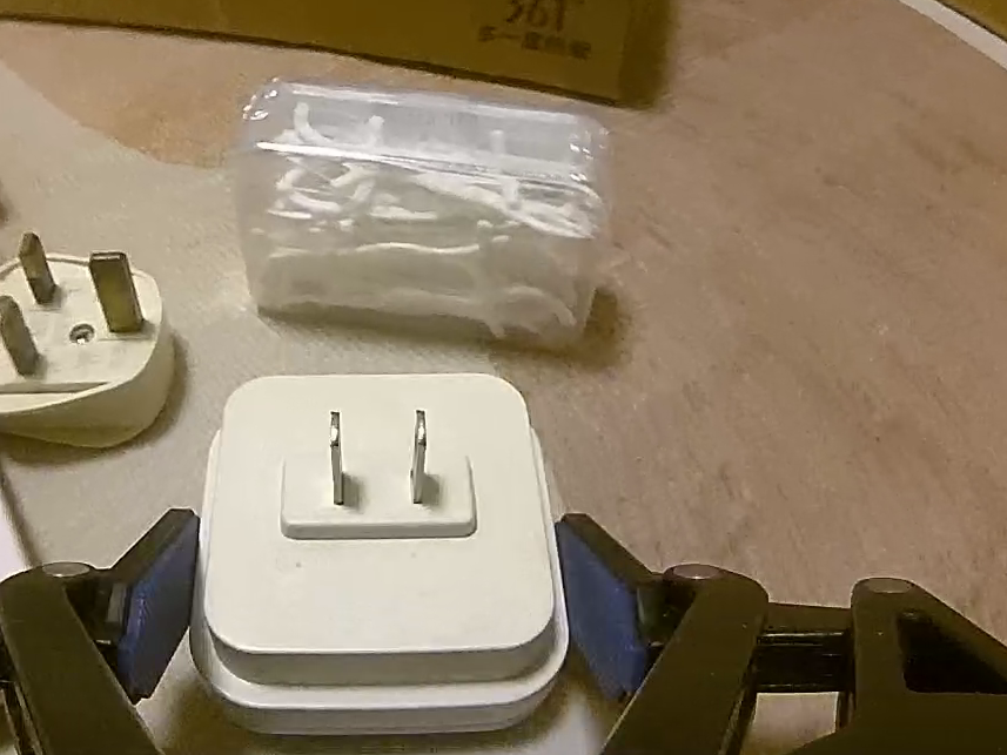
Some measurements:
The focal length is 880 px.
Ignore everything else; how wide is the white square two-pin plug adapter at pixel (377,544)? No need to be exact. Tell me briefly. Around 0.05 metres, I'd say.
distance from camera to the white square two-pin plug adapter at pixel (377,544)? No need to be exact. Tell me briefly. I'd estimate 0.12 metres.
